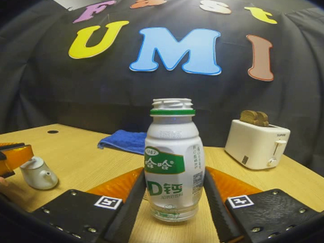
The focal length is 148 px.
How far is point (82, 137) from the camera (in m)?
0.521
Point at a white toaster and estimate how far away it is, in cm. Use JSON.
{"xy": [257, 144], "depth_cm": 34.0}
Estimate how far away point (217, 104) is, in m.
0.541
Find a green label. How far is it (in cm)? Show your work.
Location: (173, 163)
Edges: (144, 158), (184, 164)
Span in pixels = sqrt((184 - 144)^2 + (164 - 158)^2) = 40 px
Real span ≈ 3.4 cm
Distance = focal length * real span / span in pixels = 148 * 3.4 / 40 = 12.6 cm
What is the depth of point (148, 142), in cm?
12.5
